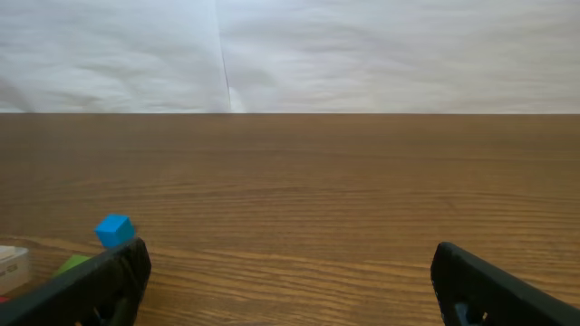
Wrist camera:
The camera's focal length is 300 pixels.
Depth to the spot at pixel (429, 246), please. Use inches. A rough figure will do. approximately 13 inches
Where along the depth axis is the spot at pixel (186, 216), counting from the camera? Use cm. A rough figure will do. approximately 38 centimetres
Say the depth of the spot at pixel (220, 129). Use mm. approximately 596 millimetres
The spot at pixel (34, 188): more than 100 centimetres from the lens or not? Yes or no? no
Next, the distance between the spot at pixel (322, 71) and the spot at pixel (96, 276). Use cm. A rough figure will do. approximately 56 centimetres
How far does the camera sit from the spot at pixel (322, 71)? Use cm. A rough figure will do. approximately 58 centimetres
